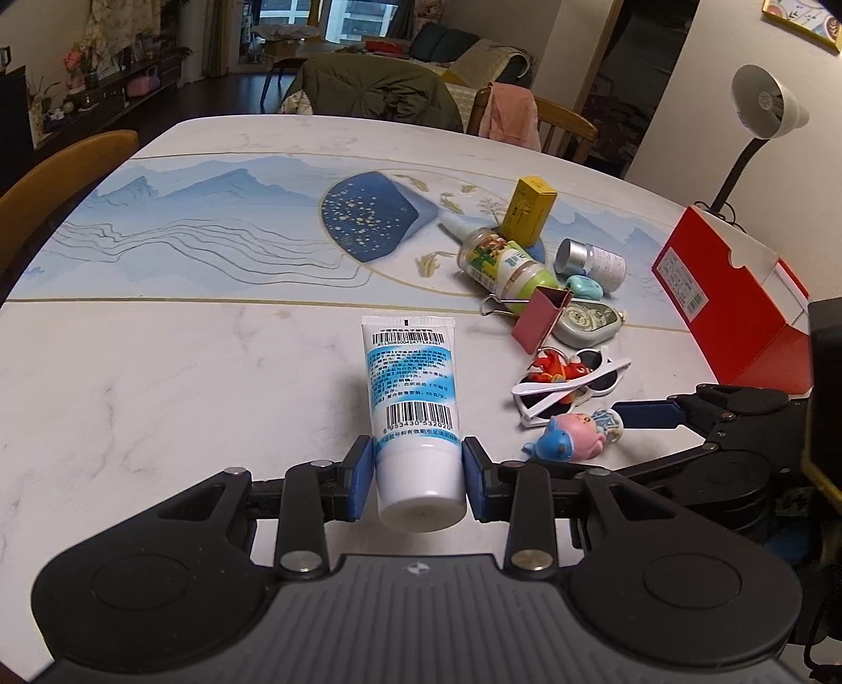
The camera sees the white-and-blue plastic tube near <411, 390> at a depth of 158 millimeters.
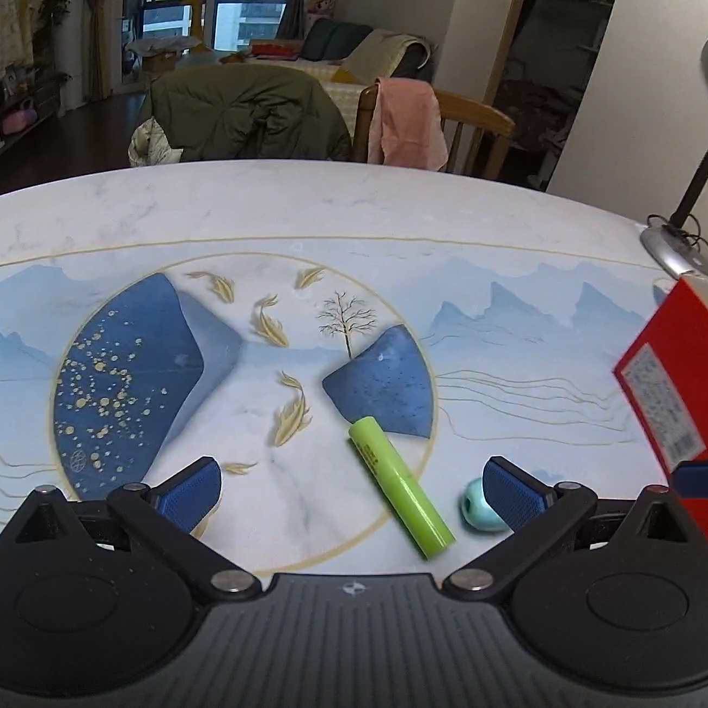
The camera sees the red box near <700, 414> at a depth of 212 millimeters.
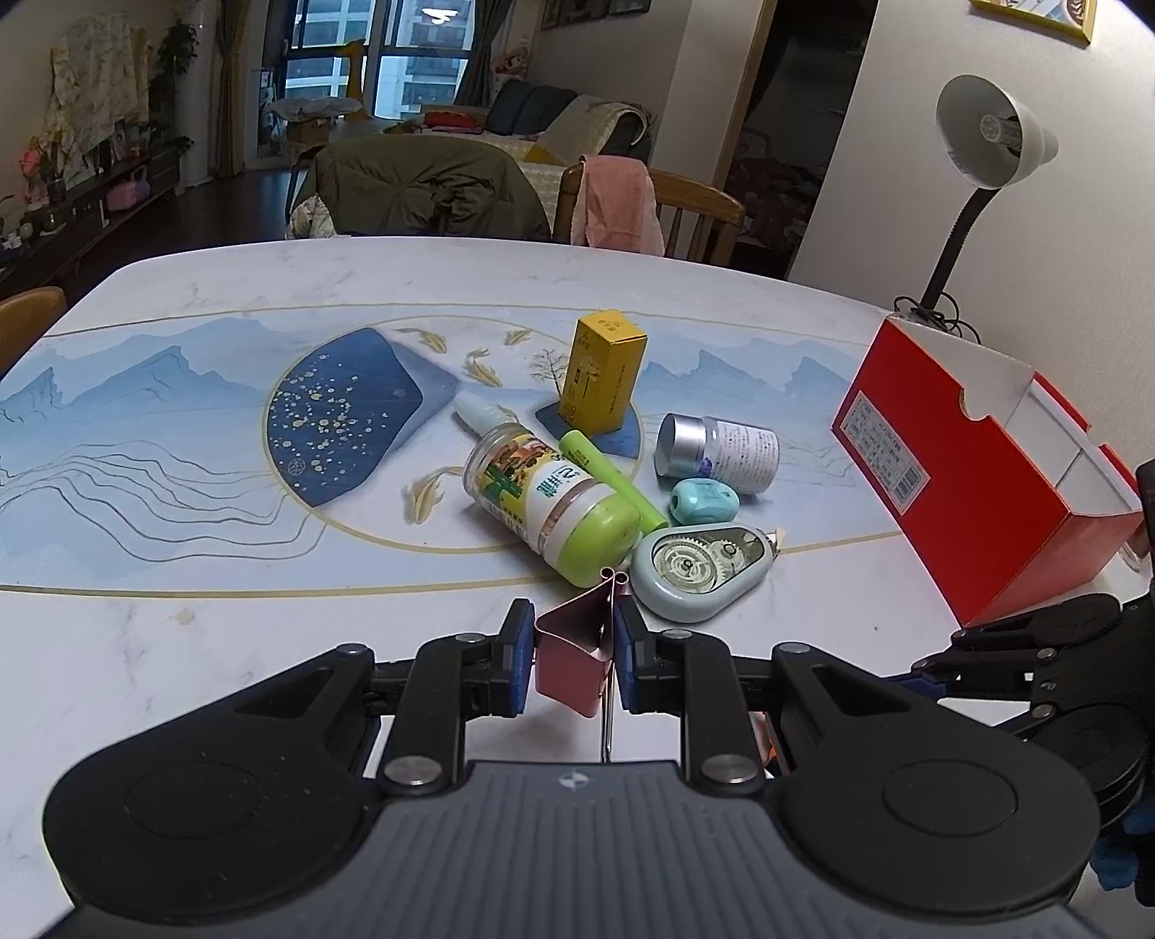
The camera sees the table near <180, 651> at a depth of 184 millimeters.
